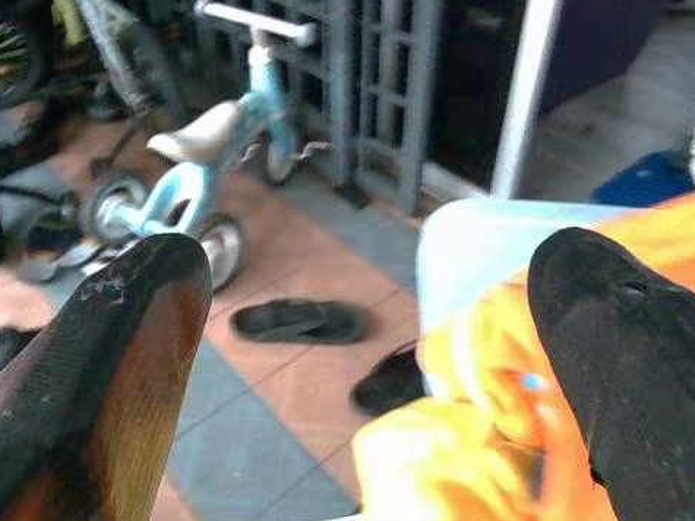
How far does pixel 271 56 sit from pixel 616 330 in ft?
4.04

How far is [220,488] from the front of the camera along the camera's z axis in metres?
0.89

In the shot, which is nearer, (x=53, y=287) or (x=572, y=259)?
(x=572, y=259)

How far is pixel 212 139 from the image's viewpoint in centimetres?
113.5

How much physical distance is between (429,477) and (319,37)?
1.18 meters

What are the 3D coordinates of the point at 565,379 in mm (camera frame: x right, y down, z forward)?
(33, 18, 91)

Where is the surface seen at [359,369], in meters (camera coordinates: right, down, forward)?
(0.019, 0.185, 1.027)

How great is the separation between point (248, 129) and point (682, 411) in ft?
3.95

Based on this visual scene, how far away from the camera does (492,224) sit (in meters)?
0.38

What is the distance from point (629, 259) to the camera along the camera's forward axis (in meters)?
0.09

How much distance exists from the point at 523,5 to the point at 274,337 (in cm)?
74.4

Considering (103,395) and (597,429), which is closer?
(103,395)

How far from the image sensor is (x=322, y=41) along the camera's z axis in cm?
124.0

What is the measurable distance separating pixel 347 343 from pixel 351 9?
0.64 m

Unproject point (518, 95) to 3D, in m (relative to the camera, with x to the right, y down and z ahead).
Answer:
(0.326, -0.315, 1.122)

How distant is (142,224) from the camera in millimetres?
1173

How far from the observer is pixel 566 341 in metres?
0.09

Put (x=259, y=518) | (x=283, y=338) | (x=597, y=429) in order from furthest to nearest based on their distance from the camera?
(x=283, y=338)
(x=259, y=518)
(x=597, y=429)

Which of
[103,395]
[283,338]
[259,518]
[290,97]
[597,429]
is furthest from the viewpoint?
[290,97]

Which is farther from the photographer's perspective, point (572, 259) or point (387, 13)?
point (387, 13)

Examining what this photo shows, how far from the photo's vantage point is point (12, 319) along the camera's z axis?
1107mm

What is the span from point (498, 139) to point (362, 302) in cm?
44.0

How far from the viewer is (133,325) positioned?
69mm
